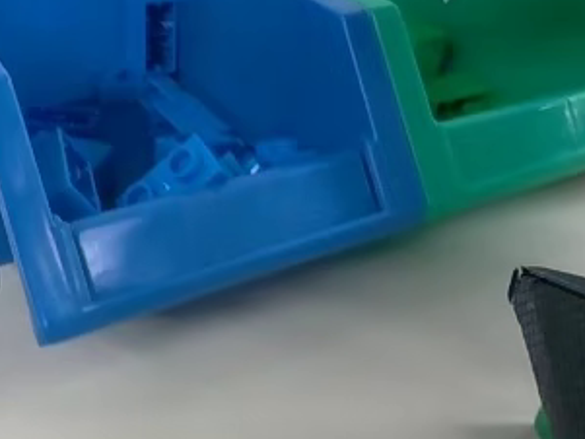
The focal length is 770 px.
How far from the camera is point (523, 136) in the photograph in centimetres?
26.3

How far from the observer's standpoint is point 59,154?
211mm

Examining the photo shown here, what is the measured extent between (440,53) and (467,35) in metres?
0.014

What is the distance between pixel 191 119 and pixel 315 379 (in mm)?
139

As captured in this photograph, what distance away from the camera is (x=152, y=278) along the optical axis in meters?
0.190

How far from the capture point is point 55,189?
202 mm

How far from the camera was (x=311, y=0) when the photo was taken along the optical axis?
24.4 cm

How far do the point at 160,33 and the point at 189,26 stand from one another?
0.56 inches

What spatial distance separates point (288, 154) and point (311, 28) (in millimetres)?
41

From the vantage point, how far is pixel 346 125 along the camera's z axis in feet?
0.795

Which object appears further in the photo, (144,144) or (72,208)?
(144,144)

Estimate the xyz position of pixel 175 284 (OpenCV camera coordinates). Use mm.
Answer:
(-30, 17, 193)

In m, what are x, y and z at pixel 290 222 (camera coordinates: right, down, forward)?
(-0.001, 0.001, 0.213)

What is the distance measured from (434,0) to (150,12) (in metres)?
0.138

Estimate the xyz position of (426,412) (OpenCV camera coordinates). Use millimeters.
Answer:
(34, 49, 198)

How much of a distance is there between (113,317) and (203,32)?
15.8cm

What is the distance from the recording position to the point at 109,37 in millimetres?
309

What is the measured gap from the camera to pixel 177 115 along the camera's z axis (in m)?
0.305

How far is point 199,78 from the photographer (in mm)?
318
